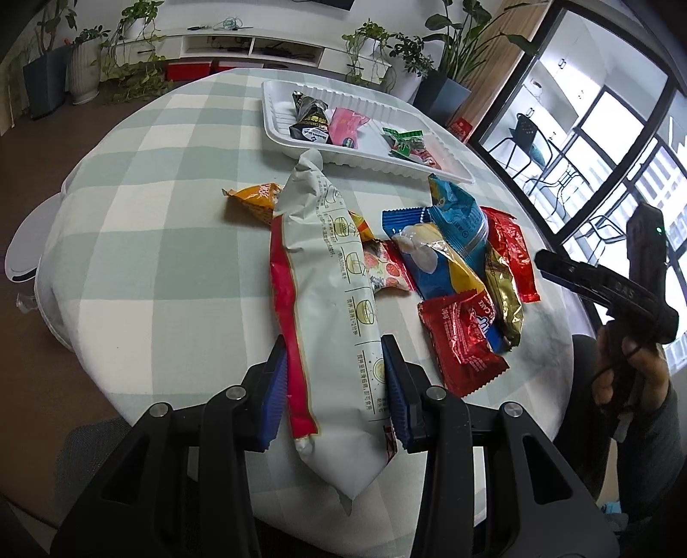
Based on this photo, what's the distance between the spot at x=417, y=345 and the spot at x=469, y=254?
A. 16.3 centimeters
B. 10.6 centimeters
C. 4.5 centimeters
D. 6.9 centimeters
B. 10.6 centimeters
Based on this photo, what's the distance between the spot at x=525, y=371 and the spot at x=250, y=306?
A. 43.6 centimeters
B. 27.1 centimeters
C. 70.3 centimeters
B. 27.1 centimeters
Based on this photo, what's the distance between the spot at x=332, y=338 and the spot at x=530, y=306?
A. 30.5 centimeters
B. 58.1 centimeters
A. 30.5 centimeters
Which one is more in the foreground, the spot at x=250, y=306 or the spot at x=469, y=254?
A. the spot at x=469, y=254
B. the spot at x=250, y=306
B. the spot at x=250, y=306
How far away does the spot at x=529, y=205 sit from the point where this was shot?
A. 138.8 centimeters
B. 213.1 centimeters
B. 213.1 centimeters
